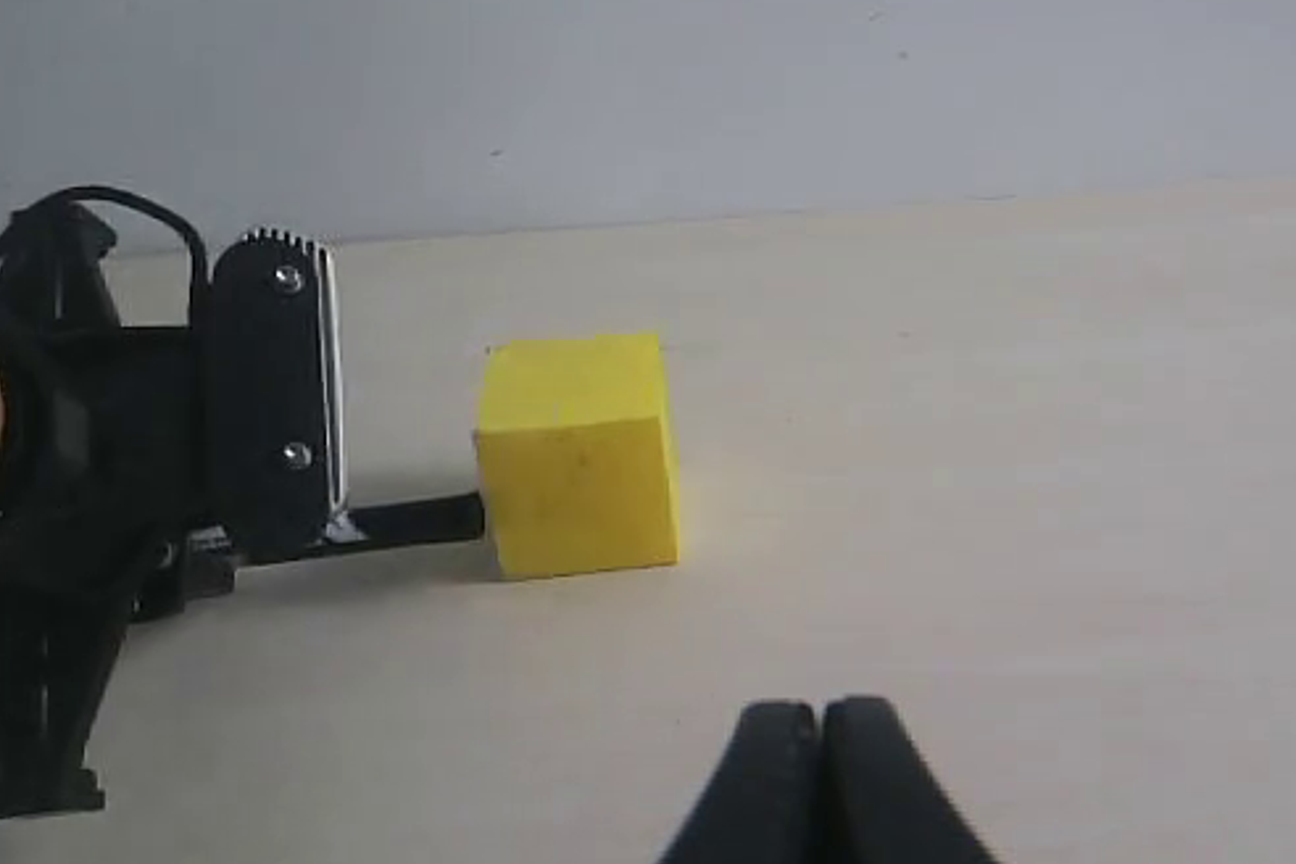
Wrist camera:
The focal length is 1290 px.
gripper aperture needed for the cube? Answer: 5.9 cm
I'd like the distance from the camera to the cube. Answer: 39.8 cm
